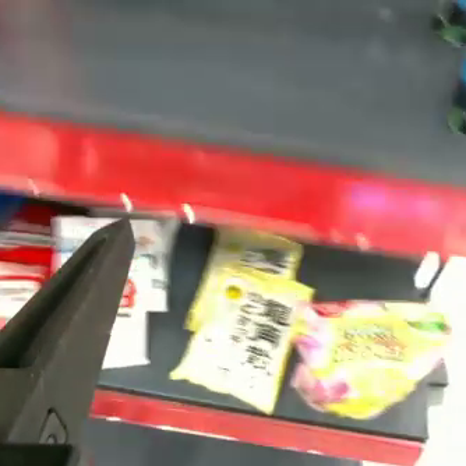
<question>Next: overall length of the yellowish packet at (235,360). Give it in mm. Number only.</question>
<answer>180</answer>
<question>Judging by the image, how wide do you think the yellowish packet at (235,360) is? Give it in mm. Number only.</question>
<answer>120</answer>
